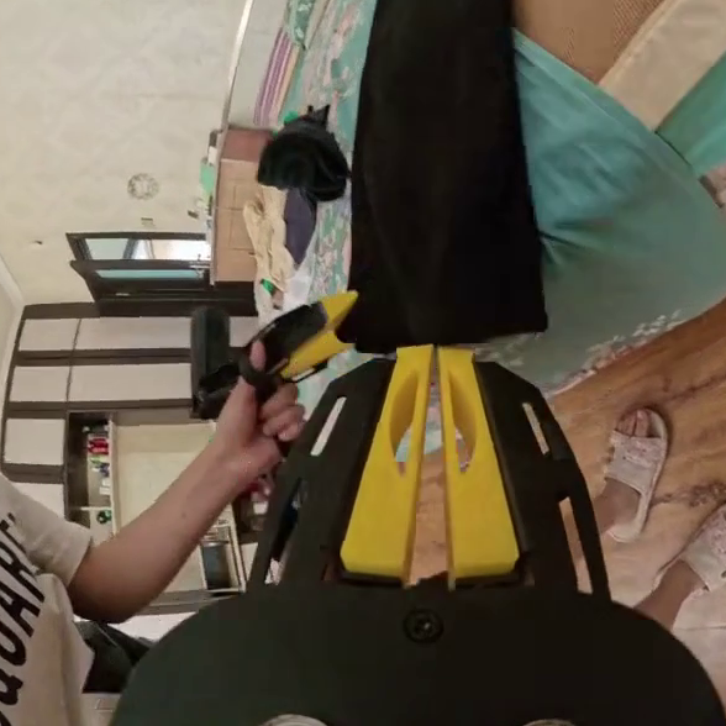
Find the depth of pixel (124, 320).
2.68m from the camera.

Give the depth of pixel (164, 372) relative to the camera.
Looks like 2.65m.

What's the camera's distance to pixel (154, 335)?
It's about 2.73m away.

Camera distance of pixel (683, 390)?
0.43m, roughly.

What is the distance between the camera and pixel (182, 372)?
That's 2.69m.

Quick one: depth of pixel (126, 488)?
The depth is 2.46m.

Depth estimate for pixel (245, 79), please.
1.35m or so.

